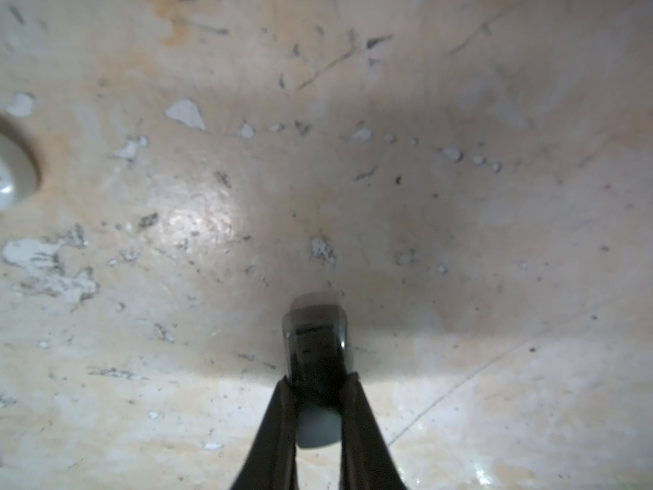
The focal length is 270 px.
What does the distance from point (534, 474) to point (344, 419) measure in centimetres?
13.8

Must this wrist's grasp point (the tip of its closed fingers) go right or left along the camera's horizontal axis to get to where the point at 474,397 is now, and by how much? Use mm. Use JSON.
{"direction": "right", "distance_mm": 63}

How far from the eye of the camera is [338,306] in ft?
0.281

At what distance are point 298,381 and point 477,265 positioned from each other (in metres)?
0.061

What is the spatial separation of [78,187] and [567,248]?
13.2cm

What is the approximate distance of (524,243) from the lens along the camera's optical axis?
0.270 ft

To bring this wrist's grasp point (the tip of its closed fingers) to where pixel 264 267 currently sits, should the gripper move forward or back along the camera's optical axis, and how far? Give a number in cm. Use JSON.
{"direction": "back", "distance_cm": 1.8}

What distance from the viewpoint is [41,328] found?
8.0 centimetres

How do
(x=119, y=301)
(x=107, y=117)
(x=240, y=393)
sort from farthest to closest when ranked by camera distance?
(x=240, y=393)
(x=119, y=301)
(x=107, y=117)

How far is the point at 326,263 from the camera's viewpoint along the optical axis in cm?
7.9

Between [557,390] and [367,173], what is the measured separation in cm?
11.7

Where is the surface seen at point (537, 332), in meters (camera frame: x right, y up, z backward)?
(0.072, -0.028, -0.099)

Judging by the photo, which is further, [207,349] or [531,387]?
[531,387]

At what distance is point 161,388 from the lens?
96 mm

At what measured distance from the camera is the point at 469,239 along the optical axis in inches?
3.15

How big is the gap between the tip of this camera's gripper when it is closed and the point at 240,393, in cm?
2.7

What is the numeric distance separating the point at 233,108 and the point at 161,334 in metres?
0.069

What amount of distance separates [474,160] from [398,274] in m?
0.034

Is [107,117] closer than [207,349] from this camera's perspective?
Yes

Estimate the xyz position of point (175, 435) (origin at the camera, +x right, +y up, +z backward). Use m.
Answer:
(-0.062, -0.073, -0.109)

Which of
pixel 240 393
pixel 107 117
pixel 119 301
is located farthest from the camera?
pixel 240 393

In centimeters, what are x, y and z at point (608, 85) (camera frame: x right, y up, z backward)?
(6.3, 3.3, -6.5)

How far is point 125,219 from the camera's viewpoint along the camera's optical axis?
67 millimetres

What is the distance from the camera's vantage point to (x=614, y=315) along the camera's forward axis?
0.099 metres

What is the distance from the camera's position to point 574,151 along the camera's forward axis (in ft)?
0.235

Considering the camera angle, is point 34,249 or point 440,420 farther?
point 440,420

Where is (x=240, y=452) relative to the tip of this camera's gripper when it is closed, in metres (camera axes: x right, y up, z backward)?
(-0.032, -0.034, -0.022)
